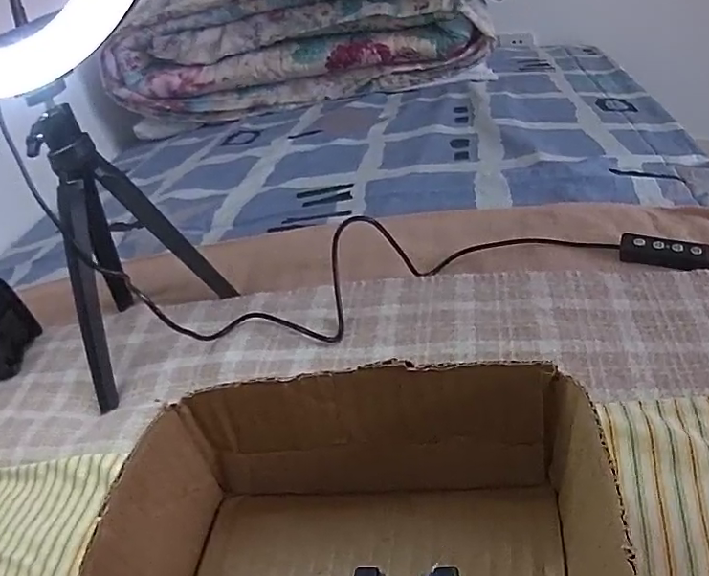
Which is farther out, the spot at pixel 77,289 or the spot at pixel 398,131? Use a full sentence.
Of the pair the spot at pixel 77,289 and the spot at pixel 398,131, the one farther out is the spot at pixel 398,131.
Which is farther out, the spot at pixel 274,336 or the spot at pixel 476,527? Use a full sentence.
Of the pair the spot at pixel 274,336 and the spot at pixel 476,527, the one farther out is the spot at pixel 274,336.
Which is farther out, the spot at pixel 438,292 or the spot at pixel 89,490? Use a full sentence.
Of the pair the spot at pixel 438,292 and the spot at pixel 89,490, the one farther out is the spot at pixel 438,292.
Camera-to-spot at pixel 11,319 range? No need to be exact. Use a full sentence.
Seen from the camera, the spot at pixel 11,319 lies at a depth of 17 inches.
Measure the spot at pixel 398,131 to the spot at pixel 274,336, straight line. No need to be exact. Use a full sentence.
From the spot at pixel 398,131 to the spot at pixel 274,336 it is 20 inches.
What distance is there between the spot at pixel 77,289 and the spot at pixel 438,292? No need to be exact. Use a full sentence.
A straight line from the spot at pixel 77,289 to the spot at pixel 438,292 would be 9 inches long.
